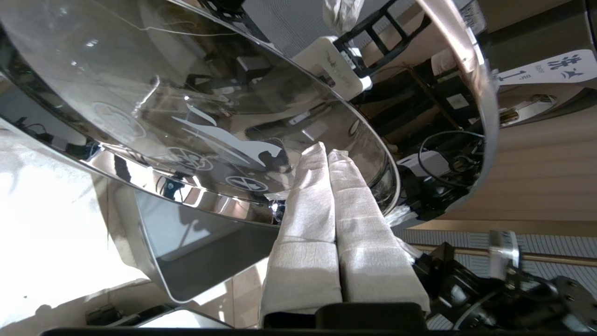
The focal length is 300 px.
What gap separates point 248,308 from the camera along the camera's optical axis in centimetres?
97.1

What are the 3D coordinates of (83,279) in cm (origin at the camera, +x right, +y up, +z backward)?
(-51.5, -25.4, -72.4)

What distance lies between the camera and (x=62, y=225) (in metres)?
0.712

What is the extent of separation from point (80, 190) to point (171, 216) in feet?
0.757

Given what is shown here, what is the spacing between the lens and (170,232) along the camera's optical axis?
0.865m

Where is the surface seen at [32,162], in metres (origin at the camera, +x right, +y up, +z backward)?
(-0.611, 0.025, -0.695)

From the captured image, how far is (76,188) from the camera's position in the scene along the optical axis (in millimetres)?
741

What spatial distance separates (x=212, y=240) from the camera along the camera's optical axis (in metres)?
0.932

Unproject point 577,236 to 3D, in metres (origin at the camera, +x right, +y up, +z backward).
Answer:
(0.780, -0.179, -0.853)

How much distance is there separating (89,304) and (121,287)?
0.073m

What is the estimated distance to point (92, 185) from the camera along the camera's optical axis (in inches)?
30.01

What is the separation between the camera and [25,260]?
2.178 ft

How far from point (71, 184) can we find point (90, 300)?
0.929 feet

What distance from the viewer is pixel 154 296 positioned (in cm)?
81.8

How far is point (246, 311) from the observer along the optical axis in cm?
96.2

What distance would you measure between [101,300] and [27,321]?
0.134 m

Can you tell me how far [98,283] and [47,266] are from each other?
0.112m

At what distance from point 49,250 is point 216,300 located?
1.463 feet
